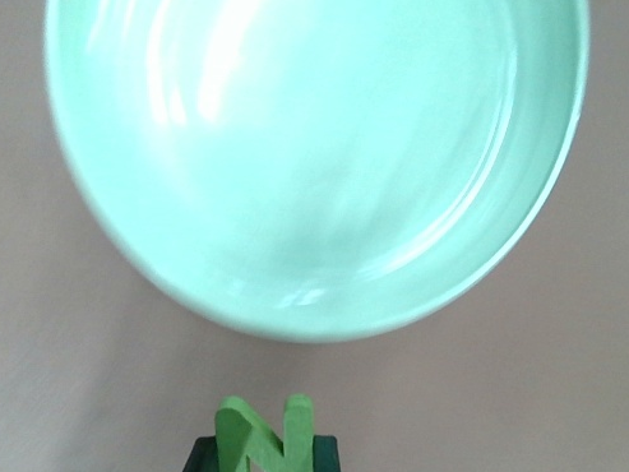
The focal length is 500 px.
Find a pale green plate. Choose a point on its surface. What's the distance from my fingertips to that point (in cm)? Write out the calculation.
Where the fingertips would meet: at (265, 462), depth ≈ 16.4 cm
Pale green plate: at (308, 153), depth ≈ 20.4 cm
Forward = object depth − fingertip depth = 20.4 − 16.4 = 4.0 cm
Right of the fingertips ≈ 1.5 cm
Down from the fingertips ≈ -11.3 cm
Total distance = √(forward² + right² + down²) = √(4.0² + 1.5² + (-11.3)²) = 12.1 cm
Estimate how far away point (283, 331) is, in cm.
20.4
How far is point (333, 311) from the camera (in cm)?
21.1
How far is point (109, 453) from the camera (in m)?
0.23
